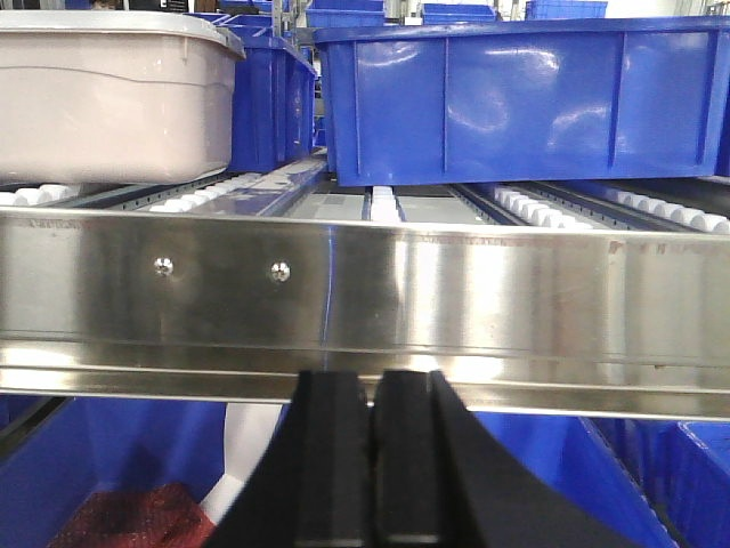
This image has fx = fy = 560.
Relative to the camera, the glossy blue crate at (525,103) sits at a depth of 0.610 m.
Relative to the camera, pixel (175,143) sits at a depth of 0.510 m.
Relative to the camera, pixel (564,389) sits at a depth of 0.287 m.
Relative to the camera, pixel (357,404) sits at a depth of 0.097 m.
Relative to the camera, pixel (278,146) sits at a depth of 0.740 m.
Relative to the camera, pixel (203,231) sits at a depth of 0.264 m.
